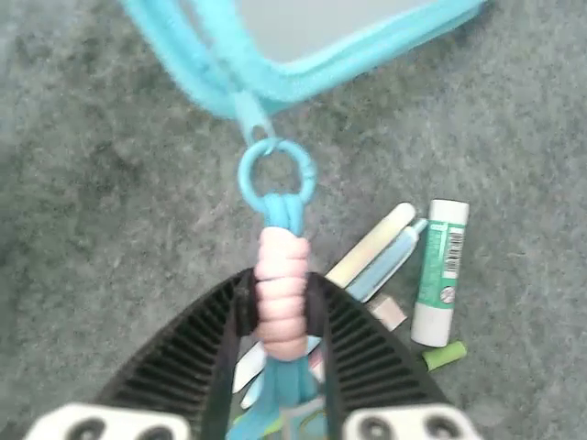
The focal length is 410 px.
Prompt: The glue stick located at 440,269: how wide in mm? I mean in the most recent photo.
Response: 20

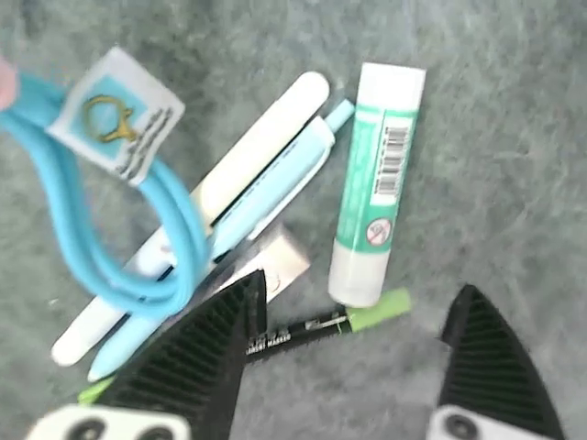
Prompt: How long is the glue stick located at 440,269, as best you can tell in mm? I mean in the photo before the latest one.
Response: 83

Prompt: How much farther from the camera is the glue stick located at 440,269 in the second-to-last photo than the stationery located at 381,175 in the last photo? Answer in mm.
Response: 95

